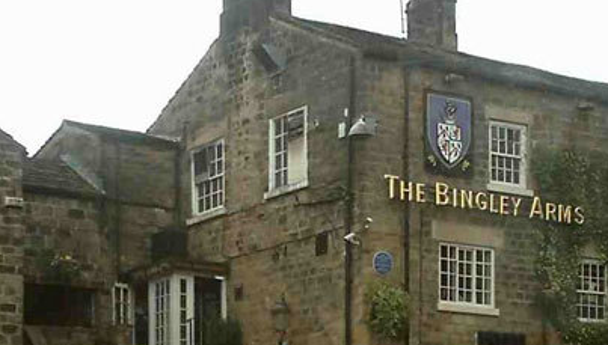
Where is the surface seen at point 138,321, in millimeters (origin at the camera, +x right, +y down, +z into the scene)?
(-3941, 3547, 37407)

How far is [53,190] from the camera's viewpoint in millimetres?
36269

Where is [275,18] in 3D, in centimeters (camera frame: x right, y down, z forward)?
(-66, -356, 3643)

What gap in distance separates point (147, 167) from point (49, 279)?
4307 millimetres

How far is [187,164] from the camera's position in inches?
1546

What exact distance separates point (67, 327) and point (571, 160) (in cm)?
1219

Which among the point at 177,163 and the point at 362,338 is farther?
the point at 177,163

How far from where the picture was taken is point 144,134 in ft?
128

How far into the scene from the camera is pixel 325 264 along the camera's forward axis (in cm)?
3354

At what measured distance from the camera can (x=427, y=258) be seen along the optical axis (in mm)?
33606

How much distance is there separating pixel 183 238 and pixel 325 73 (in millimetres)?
6545

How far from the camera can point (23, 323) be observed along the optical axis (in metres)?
35.3

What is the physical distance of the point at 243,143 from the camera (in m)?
37.1

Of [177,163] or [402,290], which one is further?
[177,163]

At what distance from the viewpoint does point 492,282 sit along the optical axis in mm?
34486

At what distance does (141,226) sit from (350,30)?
7.03 meters

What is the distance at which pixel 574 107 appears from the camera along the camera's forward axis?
36.6m

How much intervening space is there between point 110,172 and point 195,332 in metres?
4.61

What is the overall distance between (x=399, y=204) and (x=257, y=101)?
5.20 meters

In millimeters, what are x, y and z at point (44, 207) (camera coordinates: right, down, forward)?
(-5972, 798, 36238)
